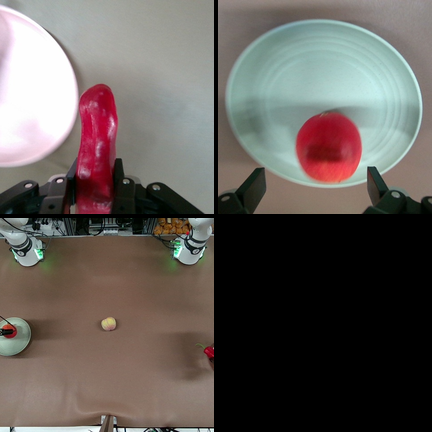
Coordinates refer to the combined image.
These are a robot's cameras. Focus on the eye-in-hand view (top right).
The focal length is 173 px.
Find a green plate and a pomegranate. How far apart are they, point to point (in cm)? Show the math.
Green plate: pixel (318, 67), depth ~ 18.6 cm
Pomegranate: pixel (328, 147), depth ~ 17.1 cm
Gap in the image plane ~ 8.3 cm
Depth gap = 18.6 - 17.1 = 1.5 cm
Distance = sqrt(gap in the image plane**2 + depth gap**2) = sqrt(8.3**2 + 1.5**2) = 8.4 cm
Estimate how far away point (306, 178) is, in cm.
25.7
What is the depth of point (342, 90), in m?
0.198
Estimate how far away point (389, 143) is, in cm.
21.6
